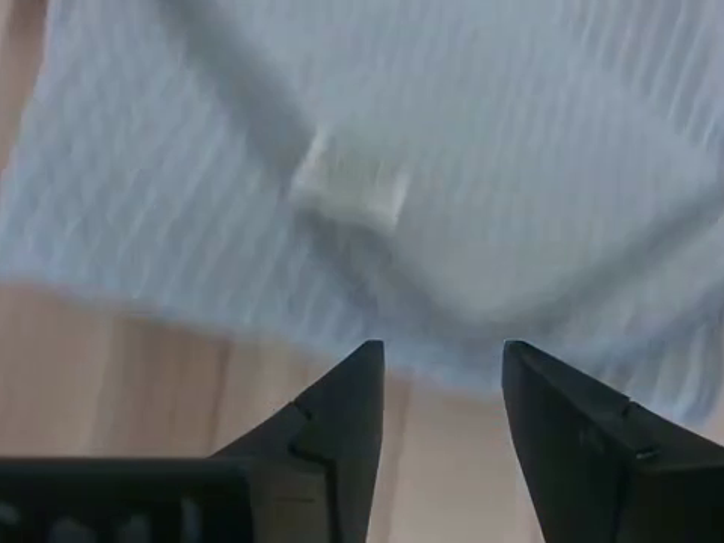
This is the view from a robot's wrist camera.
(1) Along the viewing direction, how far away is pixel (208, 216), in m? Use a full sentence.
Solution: In camera coordinates, pixel (208, 216) has a depth of 0.146 meters.
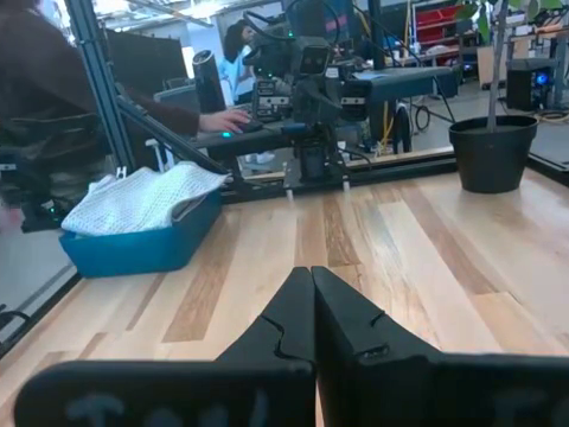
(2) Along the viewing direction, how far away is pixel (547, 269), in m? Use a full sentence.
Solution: In camera coordinates, pixel (547, 269) has a depth of 0.401 meters.
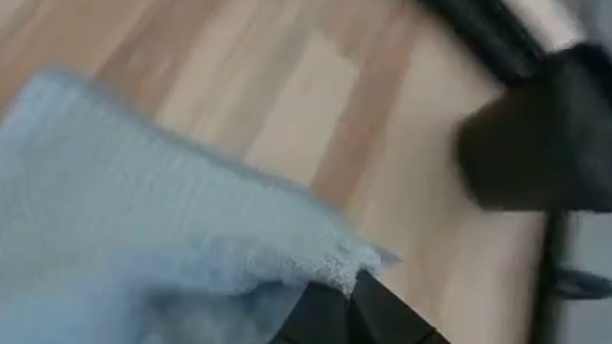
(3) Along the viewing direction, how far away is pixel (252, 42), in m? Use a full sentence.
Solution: In camera coordinates, pixel (252, 42) has a depth of 0.306 meters.
